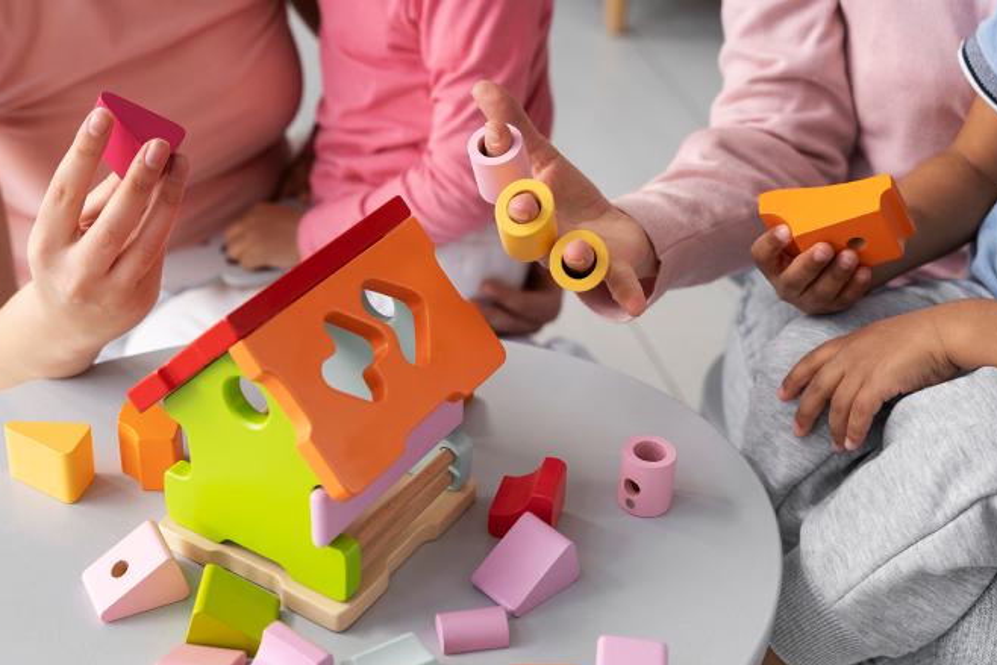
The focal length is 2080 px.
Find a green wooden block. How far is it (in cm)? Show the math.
Pixel: (252, 482)
Edges: (182, 388), (337, 600)
Size in pixels = √((337 - 182)² + (600 - 388)²) = 263 px
True size ≈ 12.3 cm
Distance from the camera = focal length × true size / size in pixels = 2080 × 12.3 / 263 = 97.3 cm
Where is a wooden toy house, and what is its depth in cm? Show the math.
Pixel: (328, 420)
Edges: (252, 580), (421, 229)
Size in pixels = √((421 - 252)² + (580 - 229)²) = 390 px
True size ≈ 18.3 cm
Distance from the camera = focal length × true size / size in pixels = 2080 × 18.3 / 390 = 97.6 cm
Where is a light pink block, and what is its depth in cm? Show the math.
Pixel: (358, 505)
Edges: (311, 536), (461, 408)
Size in pixels = √((461 - 311)² + (536 - 408)²) = 197 px
True size ≈ 9.2 cm
Distance from the camera = focal length × true size / size in pixels = 2080 × 9.2 / 197 = 97.1 cm
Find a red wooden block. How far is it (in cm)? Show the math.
Pixel: (267, 303)
Edges: (131, 400), (403, 203)
Size in pixels = √((403 - 131)² + (400 - 203)²) = 336 px
True size ≈ 15.5 cm
Distance from the camera = focal length × true size / size in pixels = 2080 × 15.5 / 336 = 96.0 cm
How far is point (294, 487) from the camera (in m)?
0.96
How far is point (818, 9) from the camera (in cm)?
131.9
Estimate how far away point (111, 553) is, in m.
0.99
